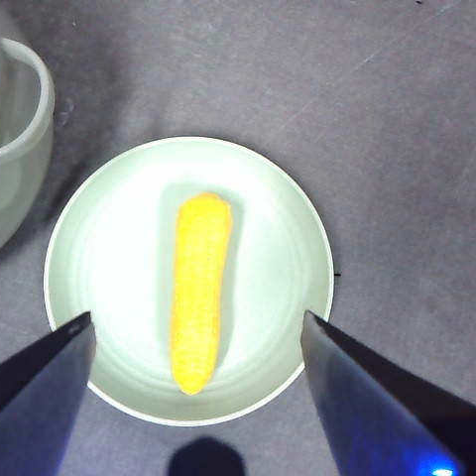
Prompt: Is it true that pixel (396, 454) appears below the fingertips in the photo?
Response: Yes.

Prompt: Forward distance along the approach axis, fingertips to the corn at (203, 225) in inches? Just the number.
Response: 7

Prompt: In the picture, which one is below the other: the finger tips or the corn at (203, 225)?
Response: The finger tips.

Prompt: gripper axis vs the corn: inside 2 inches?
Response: Yes.

